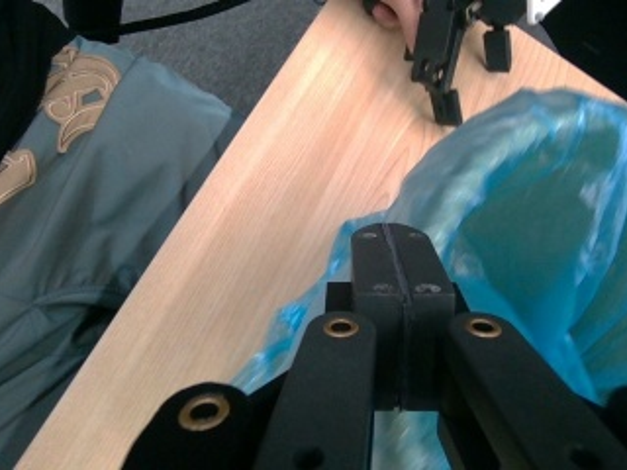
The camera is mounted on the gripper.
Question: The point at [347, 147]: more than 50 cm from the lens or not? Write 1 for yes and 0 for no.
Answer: 0

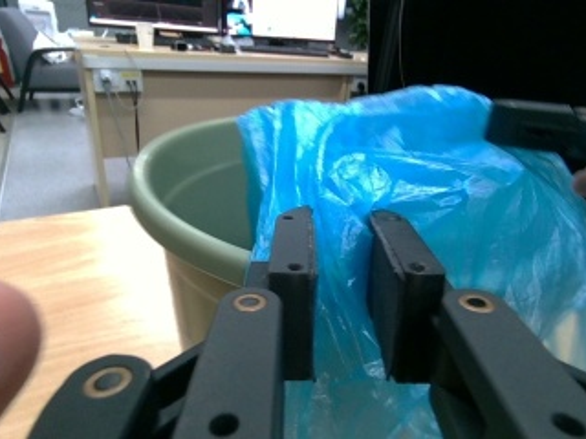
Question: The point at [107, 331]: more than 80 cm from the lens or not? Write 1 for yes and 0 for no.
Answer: 0

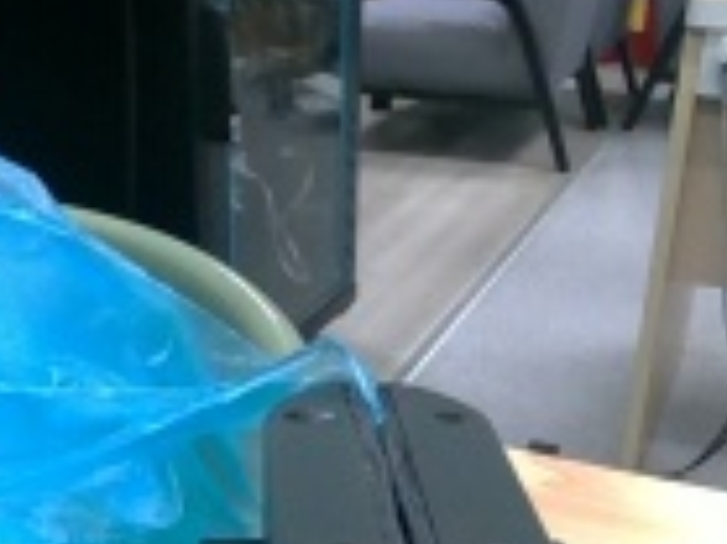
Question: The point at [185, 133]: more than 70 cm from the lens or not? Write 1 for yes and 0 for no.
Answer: 1

